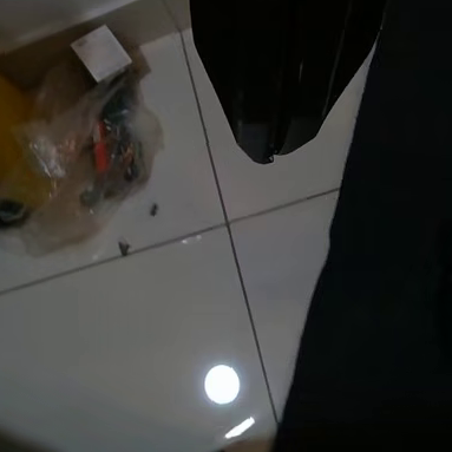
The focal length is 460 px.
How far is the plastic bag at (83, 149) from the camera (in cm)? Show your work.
Real size ≈ 34.1 cm
Edges: (22, 249), (129, 75)
Apparent size = √((129 − 22)² + (249 − 75)²) = 204 px
Depth = focal length × real size / apparent size = 460 × 34.1 / 204 = 76.9 cm
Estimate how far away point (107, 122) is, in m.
0.762
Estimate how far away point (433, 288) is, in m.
0.594
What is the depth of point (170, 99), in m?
0.796
